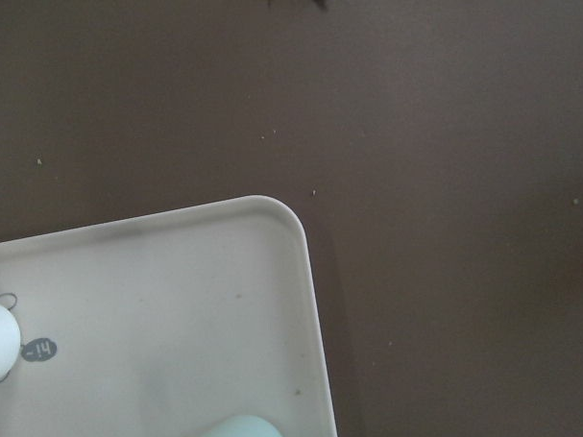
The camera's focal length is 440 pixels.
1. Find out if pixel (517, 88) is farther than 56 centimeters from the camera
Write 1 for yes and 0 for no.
0
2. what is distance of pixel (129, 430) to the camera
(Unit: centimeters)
Roughly 30.4 centimeters from the viewpoint.
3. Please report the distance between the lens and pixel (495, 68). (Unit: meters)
0.293 meters or so.
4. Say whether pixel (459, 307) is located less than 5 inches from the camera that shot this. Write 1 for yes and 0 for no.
0
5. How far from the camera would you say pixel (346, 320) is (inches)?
About 11.5 inches.
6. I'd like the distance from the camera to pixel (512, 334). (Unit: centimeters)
Somewhere near 27.6 centimeters.
